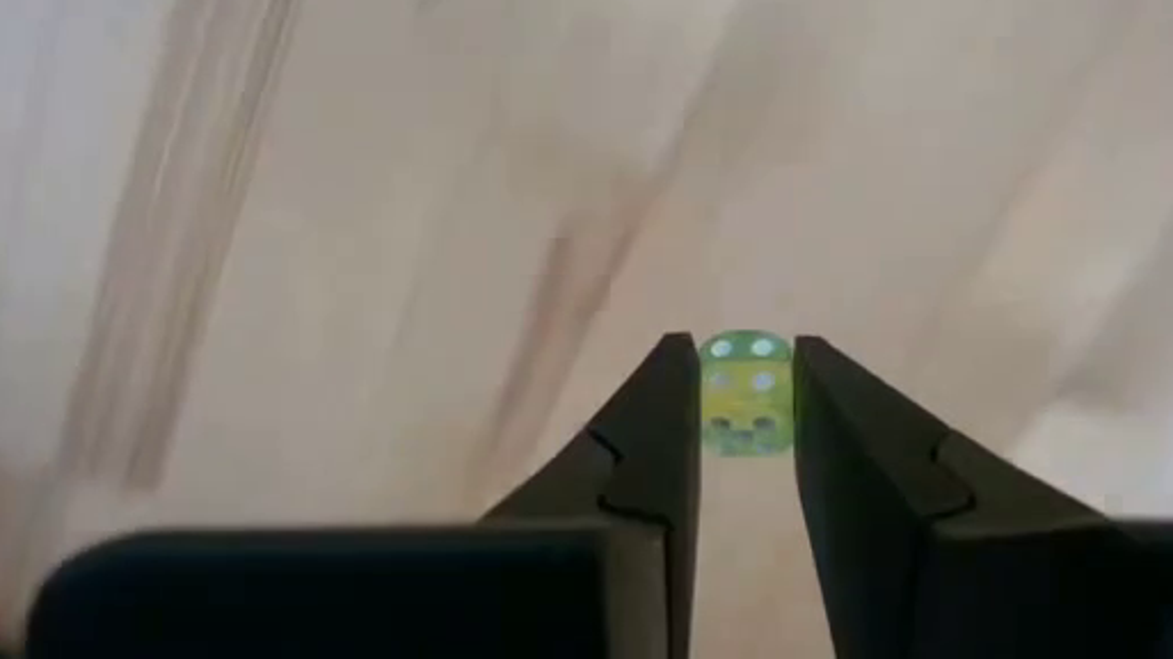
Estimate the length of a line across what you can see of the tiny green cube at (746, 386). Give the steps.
Actual size ≈ 1.9 cm
Endpoints: (746, 330), (746, 456)
Size in pixels = 456 - 330 = 126 px
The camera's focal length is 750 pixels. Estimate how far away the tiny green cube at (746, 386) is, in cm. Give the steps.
Depth = focal length × actual size / size in pixels = 750 × 1.9 / 126 = 11.3 cm
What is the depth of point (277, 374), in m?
0.195
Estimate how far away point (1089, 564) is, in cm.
4.0
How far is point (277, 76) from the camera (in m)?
0.171
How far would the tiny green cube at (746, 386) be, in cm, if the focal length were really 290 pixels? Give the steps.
Depth = focal length × actual size / size in pixels = 290 × 1.9 / 126 = 4.4 cm
